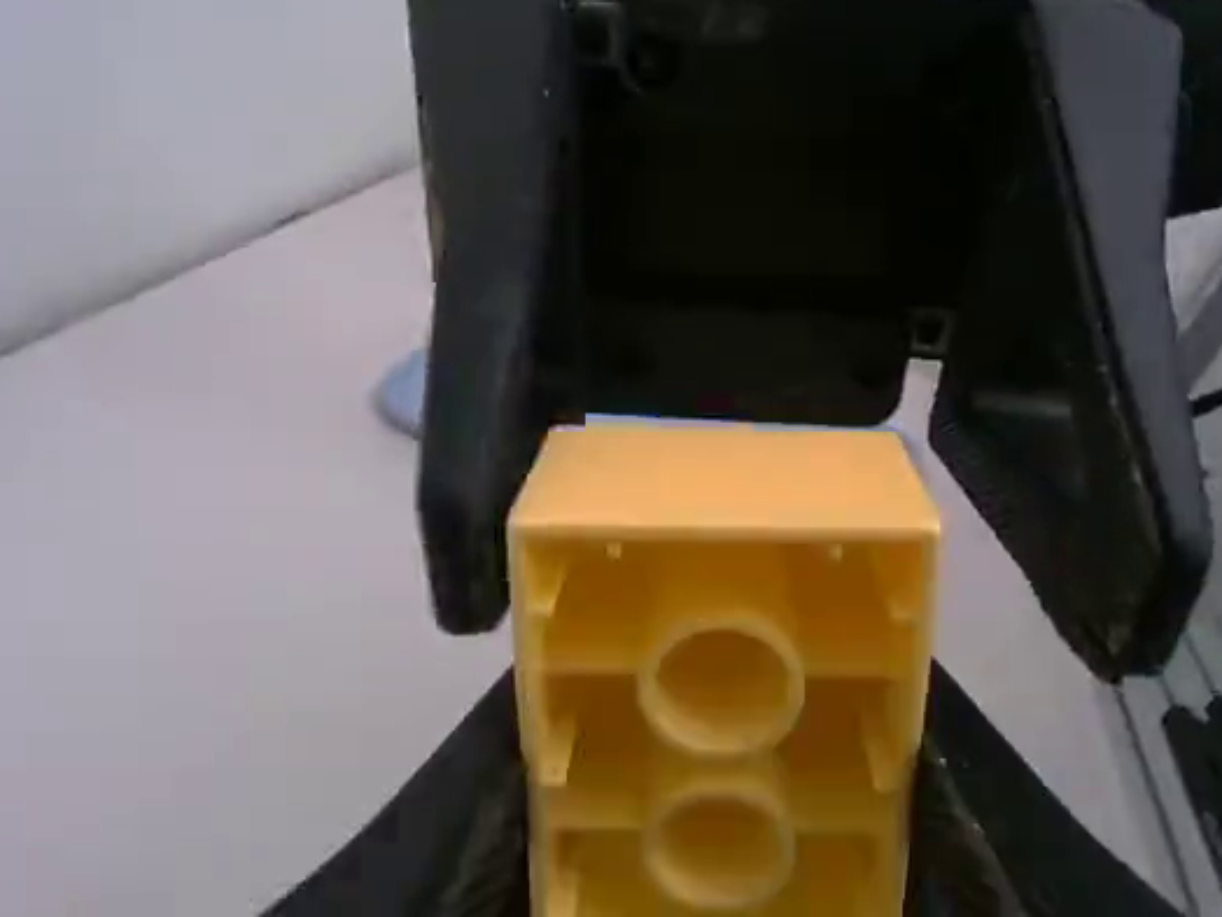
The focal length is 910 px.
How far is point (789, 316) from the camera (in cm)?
14.2
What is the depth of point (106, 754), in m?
0.329
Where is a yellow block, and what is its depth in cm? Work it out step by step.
Pixel: (726, 584)
Edges: (516, 670), (926, 670)
Apparent size = 926 - 516 = 410 px
True size ≈ 3.1 cm
Depth = focal length × true size / apparent size = 910 × 3.1 / 410 = 6.9 cm
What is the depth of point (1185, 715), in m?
0.534
